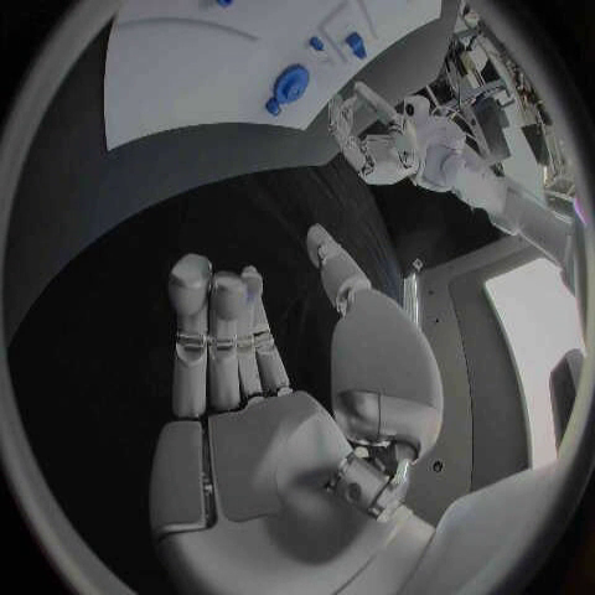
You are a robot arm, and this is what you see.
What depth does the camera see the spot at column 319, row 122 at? 34.3cm
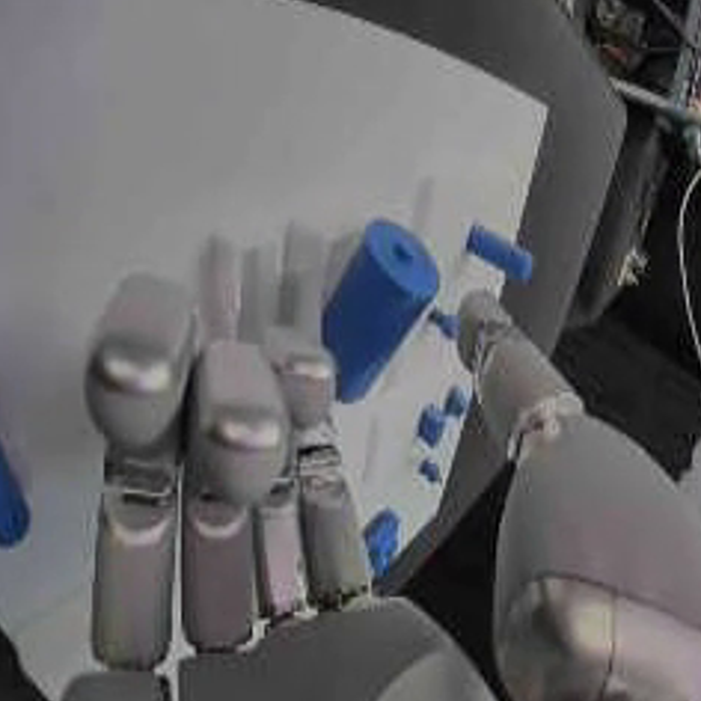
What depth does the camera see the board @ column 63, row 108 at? 8.0cm
